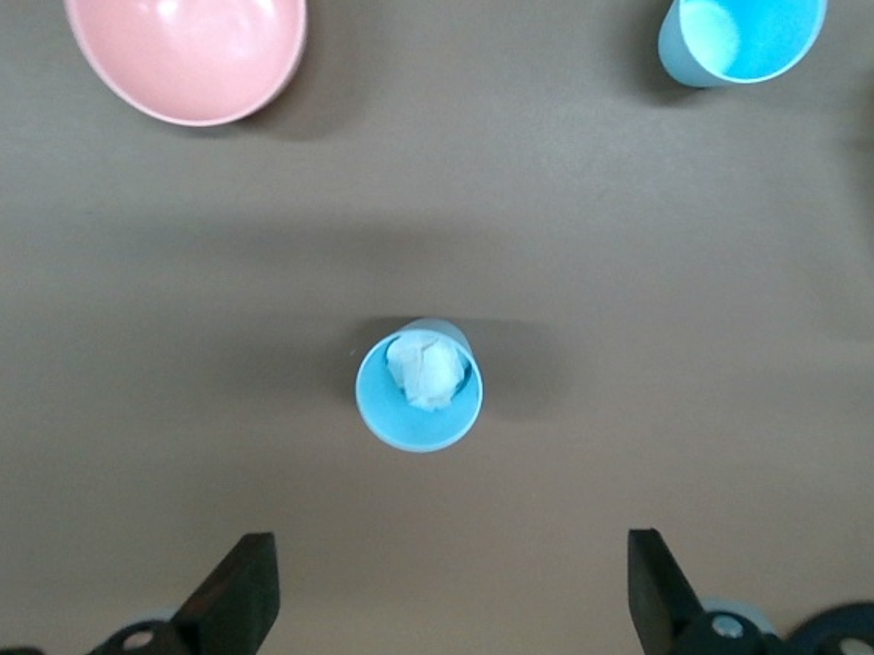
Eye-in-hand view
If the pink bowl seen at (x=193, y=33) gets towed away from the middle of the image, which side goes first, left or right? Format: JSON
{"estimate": "left"}
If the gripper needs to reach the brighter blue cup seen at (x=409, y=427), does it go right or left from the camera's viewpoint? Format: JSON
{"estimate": "left"}
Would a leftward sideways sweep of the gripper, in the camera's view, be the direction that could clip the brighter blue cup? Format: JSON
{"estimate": "yes"}
